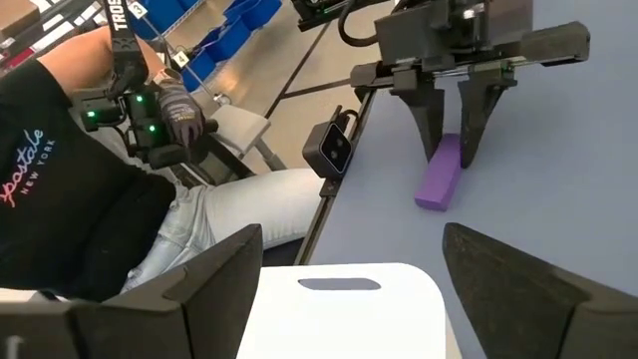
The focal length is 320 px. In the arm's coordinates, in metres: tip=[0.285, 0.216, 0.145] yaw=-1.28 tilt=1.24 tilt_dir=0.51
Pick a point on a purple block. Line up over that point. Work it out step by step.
Purple block: pixel (442, 175)
Going straight down, the gripper lands at: (425, 314)
Gap right in the picture ~ 0.028 m
Gap up in the picture ~ 0.138 m
Picture right, in the arm's axes = (cos(yaw), sin(yaw)) = (cos(-1.28), sin(-1.28)) = (0.287, -0.958)
Picture up, in the arm's axes = (-sin(yaw), cos(yaw)) = (0.958, 0.287)
Move = gap right * picture right + gap up * picture up = 0.028 * (0.287, -0.958) + 0.138 * (0.958, 0.287) = (0.140, 0.013) m
Goal = tip + move = (0.285, 0.216) + (0.140, 0.013) = (0.425, 0.229) m
Length of the move = sqrt(0.140**2 + 0.013**2) = 0.141 m
Already lined up (within 0.02 m)? 0.141 >= 0.02, so no
